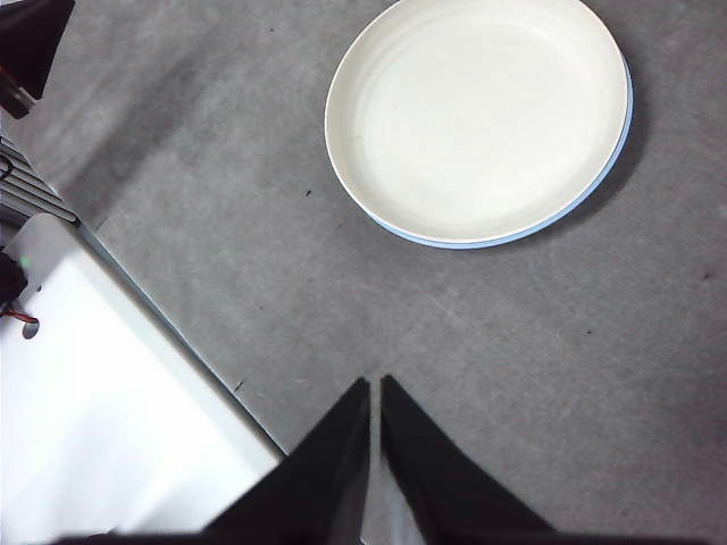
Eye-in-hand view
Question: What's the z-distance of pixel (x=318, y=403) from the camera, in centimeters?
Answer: 35.2

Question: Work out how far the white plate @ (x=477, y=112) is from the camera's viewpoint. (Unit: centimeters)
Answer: 37.6

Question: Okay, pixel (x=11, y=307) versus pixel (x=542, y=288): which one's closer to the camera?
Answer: pixel (x=542, y=288)

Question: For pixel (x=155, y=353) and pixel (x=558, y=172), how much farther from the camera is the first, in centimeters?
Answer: 6.7

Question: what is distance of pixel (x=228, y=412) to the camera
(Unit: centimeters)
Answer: 36.8

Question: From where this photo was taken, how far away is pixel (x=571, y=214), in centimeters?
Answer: 33.3

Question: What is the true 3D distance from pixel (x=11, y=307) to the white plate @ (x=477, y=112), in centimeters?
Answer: 44.3

